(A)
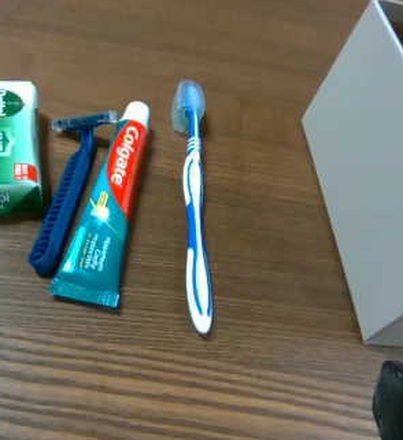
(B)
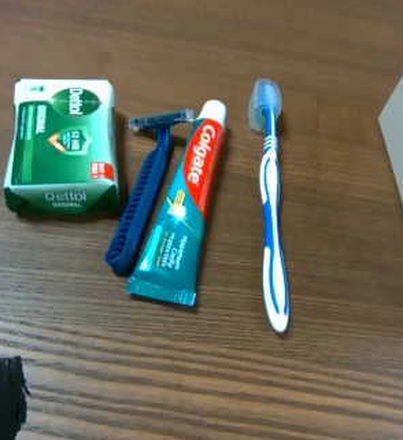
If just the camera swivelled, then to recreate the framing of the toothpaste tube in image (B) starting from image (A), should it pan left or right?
Left.
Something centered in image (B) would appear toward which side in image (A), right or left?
Left.
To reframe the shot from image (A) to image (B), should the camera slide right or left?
Left.
